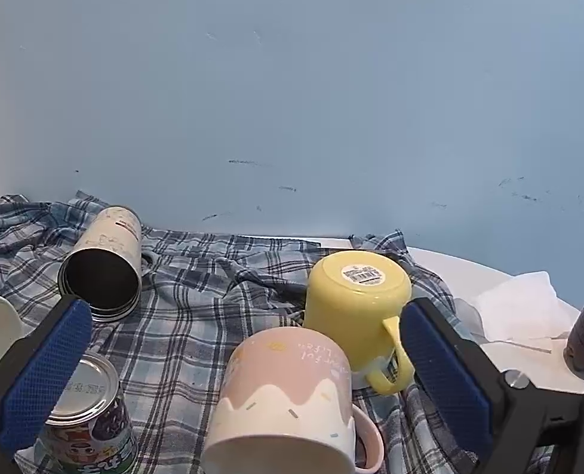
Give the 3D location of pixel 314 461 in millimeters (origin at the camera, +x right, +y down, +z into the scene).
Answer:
(15, 113, 160)

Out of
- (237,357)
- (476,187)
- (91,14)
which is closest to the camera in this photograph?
(237,357)

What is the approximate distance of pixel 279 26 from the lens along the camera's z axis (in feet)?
1.400

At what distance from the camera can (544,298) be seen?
39.7 cm

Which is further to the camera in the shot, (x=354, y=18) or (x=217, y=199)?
(x=217, y=199)

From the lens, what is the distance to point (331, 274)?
27.4cm

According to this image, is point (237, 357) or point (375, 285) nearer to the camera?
point (237, 357)

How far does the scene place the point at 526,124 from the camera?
1.678ft

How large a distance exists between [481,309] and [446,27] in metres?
0.386

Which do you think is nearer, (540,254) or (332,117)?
(332,117)

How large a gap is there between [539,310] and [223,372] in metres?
0.375

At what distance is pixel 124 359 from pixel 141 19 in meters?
0.424

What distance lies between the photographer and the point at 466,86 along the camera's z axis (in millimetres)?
480

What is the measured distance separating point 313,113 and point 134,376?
0.390 metres

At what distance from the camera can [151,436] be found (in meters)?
0.217

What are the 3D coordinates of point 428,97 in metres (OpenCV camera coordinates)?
(0.205, -0.196, 0.483)

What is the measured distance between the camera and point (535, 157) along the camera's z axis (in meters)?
0.537

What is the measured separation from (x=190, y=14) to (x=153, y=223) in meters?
0.312

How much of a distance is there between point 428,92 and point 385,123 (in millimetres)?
83

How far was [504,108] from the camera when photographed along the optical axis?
0.497 metres

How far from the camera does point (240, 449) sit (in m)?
0.158

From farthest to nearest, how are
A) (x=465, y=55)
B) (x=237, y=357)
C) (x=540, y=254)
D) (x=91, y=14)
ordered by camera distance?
(x=540, y=254), (x=465, y=55), (x=91, y=14), (x=237, y=357)

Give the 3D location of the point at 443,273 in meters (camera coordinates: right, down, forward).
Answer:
(0.208, 0.053, 0.474)
